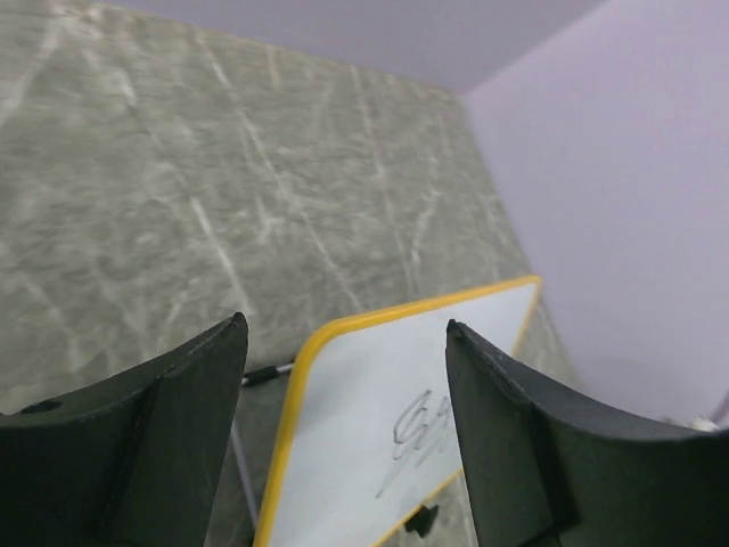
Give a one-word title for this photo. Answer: Whiteboard
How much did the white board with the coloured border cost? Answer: I can't tell its price from a photo.
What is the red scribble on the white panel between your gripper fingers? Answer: The scribble is grey, not red.
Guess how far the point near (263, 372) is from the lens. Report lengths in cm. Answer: 33.8 cm
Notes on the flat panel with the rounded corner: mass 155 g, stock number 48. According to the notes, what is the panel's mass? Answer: 155 g
